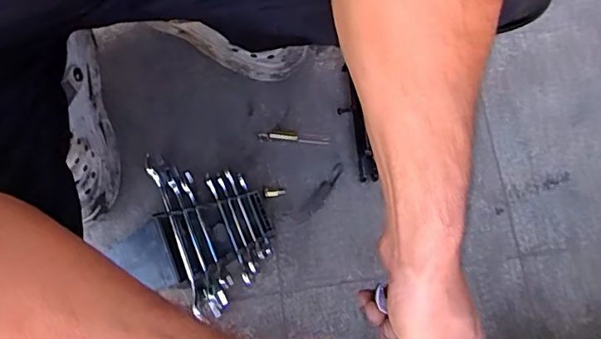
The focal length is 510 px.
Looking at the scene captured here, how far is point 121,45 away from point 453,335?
598 mm

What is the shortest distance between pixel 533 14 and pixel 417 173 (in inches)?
5.68

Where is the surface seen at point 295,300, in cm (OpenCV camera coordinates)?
(-0.6, 16.1, 63.4)

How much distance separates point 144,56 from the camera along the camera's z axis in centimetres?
73.9

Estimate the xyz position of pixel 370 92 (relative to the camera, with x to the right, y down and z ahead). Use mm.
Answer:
(44, -48, 320)

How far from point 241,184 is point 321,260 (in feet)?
0.452

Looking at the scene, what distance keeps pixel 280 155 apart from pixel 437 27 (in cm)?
41.6

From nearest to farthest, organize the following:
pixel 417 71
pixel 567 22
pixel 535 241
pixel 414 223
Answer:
pixel 417 71, pixel 414 223, pixel 535 241, pixel 567 22

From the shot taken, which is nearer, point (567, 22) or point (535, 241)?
point (535, 241)

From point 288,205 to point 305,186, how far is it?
33mm

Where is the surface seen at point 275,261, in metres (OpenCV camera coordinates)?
(-0.032, 0.115, 0.645)

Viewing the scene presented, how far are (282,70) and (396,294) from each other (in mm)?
390

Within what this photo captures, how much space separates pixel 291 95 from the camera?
702mm

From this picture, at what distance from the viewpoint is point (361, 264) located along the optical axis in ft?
2.113

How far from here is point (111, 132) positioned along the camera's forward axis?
2.198ft

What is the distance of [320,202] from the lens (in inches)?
26.12

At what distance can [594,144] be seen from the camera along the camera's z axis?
0.688 m

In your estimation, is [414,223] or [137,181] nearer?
[414,223]

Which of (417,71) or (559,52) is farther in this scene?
(559,52)

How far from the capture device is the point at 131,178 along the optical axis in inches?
26.37

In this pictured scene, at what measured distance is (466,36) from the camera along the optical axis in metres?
0.284

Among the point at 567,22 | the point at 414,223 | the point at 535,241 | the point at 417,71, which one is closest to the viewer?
the point at 417,71

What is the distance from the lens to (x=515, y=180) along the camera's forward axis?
672 millimetres
